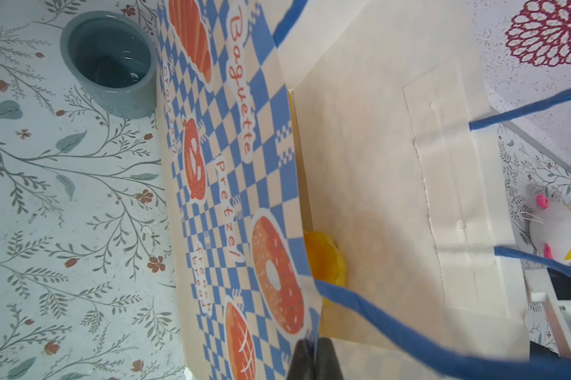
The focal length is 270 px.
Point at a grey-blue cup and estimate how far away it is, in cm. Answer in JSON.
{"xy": [107, 46], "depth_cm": 28.7}
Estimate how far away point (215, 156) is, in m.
0.144
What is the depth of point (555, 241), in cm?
54.2
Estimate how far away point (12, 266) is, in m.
0.269
